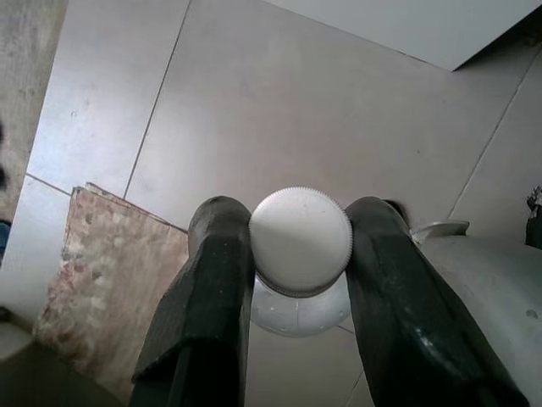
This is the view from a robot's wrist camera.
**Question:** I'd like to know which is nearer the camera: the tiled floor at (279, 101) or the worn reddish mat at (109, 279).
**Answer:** the tiled floor

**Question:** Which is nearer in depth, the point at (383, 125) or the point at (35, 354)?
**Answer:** the point at (383, 125)

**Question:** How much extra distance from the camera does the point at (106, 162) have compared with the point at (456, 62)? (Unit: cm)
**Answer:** 18.3 cm

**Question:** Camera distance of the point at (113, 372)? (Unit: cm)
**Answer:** 77.1 cm

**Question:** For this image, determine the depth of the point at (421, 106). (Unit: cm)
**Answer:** 59.9 cm

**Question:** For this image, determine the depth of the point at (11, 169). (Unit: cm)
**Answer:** 83.2 cm

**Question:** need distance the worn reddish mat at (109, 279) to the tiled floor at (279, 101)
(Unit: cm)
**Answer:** 52.8 cm

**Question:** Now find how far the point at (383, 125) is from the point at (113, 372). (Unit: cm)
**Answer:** 78.4 cm

